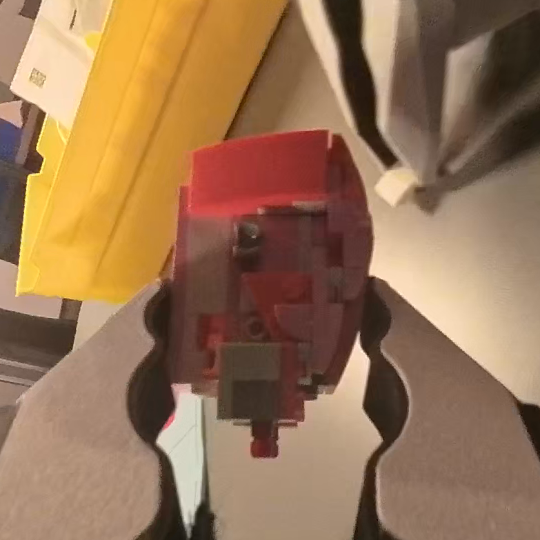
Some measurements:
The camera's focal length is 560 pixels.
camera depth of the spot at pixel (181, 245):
5 inches
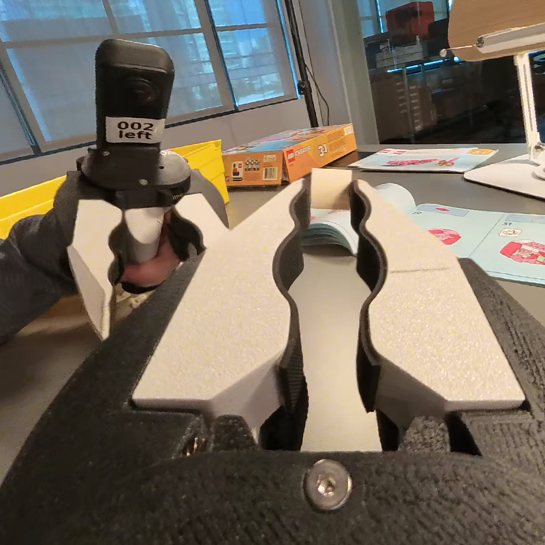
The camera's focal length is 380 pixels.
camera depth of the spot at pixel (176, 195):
12 inches
